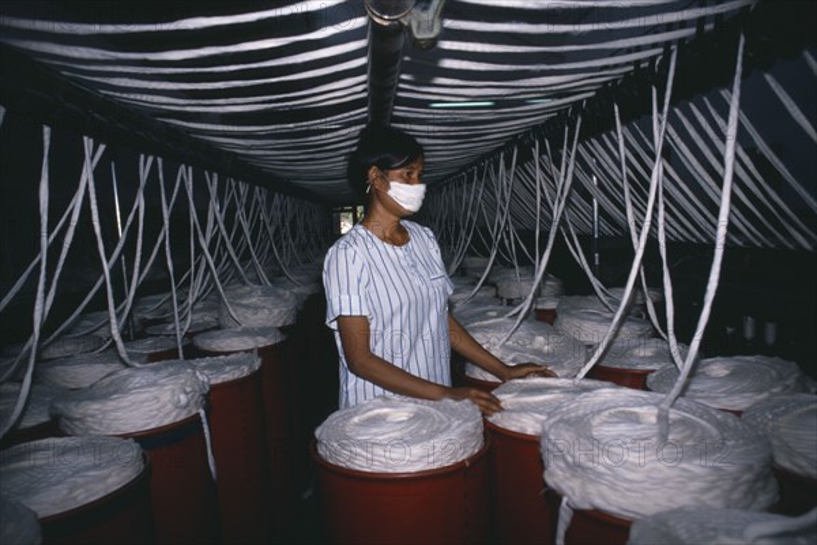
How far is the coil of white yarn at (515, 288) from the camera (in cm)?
413.9
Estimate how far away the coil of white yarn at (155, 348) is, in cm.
263.4
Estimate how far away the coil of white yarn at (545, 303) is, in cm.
338.9
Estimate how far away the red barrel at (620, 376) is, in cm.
180.9
